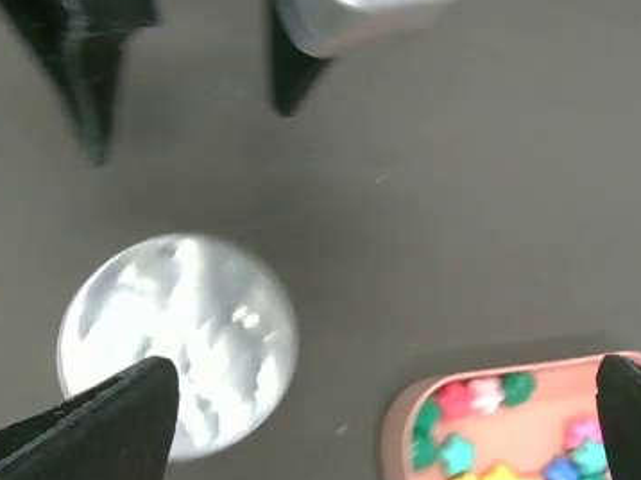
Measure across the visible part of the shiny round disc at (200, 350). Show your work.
Real span ≈ 8.4 cm
Edge pixels: (88, 281), (280, 400)
Apparent span = √((280 − 88)² + (400 − 281)²) = 226 px
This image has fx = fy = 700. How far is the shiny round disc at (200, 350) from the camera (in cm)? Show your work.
Distance from the camera = focal length × real span ÷ apparent span = 700 × 8.4 ÷ 226 = 26.0 cm
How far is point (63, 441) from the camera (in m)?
0.097
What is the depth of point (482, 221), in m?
0.449
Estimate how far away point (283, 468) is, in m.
0.368
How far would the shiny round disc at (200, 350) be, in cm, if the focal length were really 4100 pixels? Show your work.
Distance from the camera = focal length × real span ÷ apparent span = 4100 × 8.4 ÷ 226 = 152.4 cm
